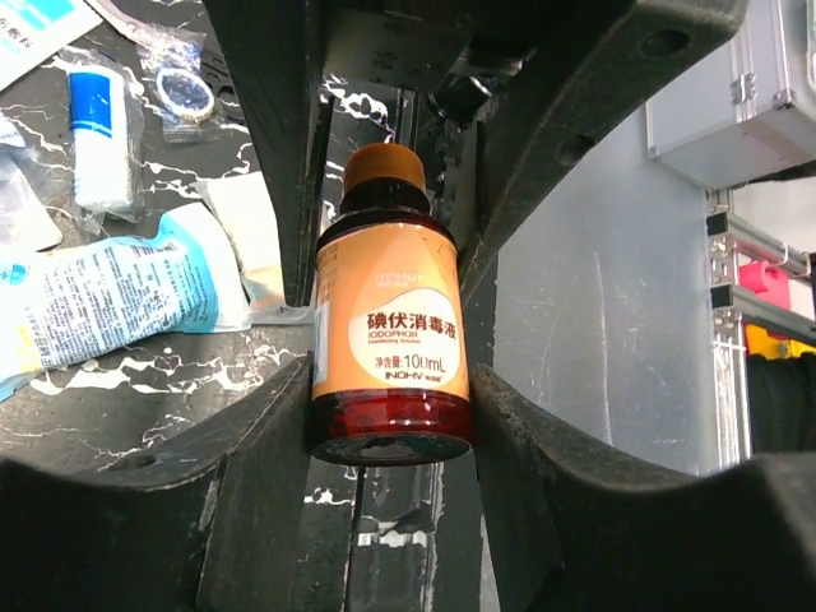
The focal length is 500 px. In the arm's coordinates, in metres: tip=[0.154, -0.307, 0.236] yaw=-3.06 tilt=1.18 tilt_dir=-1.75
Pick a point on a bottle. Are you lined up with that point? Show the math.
Bottle: at (389, 376)
Spot straight below the gripper: (392, 373)
Gap right in the image ≈ -0.016 m
Gap up in the image ≈ -0.005 m
Image right, in the arm's axes = (cos(yaw), sin(yaw)) = (cos(-3.06), sin(-3.06)) = (-0.997, -0.082)
Image up, in the arm's axes = (-sin(yaw), cos(yaw)) = (0.082, -0.997)
Move = gap right × image right + gap up × image up = -0.016 × (-0.997, -0.082) + (-0.005) × (0.082, -0.997) = (0.016, 0.006) m
Goal = tip + move = (0.154, -0.307) + (0.016, 0.006) = (0.170, -0.301) m
Length of the move = √(0.016² + 0.006²) = 0.017 m
Lined up (within 0.02 m)? 0.017 < 0.02, so yes
